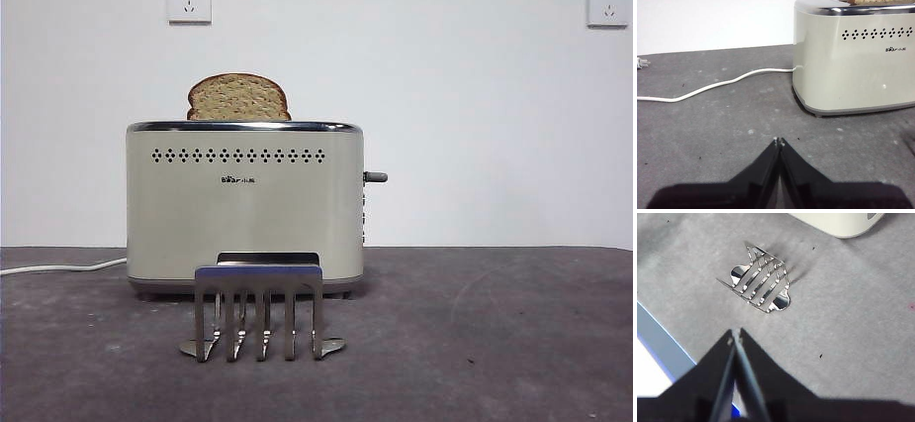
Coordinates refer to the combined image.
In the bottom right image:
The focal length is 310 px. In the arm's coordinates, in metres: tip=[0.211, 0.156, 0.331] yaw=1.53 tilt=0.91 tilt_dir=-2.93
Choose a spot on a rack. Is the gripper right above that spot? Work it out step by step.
Rack: at (762, 281)
Spot straight below the gripper: (810, 418)
Offset right in the picture ≈ -0.054 m
Offset up in the picture ≈ 0.196 m
Picture right, in the arm's axes = (cos(yaw), sin(yaw)) = (cos(1.53), sin(1.53)) = (0.041, 0.999)
Picture up, in the arm's axes = (-sin(yaw), cos(yaw)) = (-0.999, 0.041)
Move = offset right × picture right + offset up × picture up = -0.054 × (0.041, 0.999) + 0.196 × (-0.999, 0.041) = (-0.198, -0.046) m
Goal = tip + move = (0.211, 0.156) + (-0.198, -0.046) = (0.013, 0.110) m
Distance to move = √((-0.198)² + (-0.046)²) = 0.203 m
Lined up (within 0.02 m)? 0.203 ≥ 0.02, so no
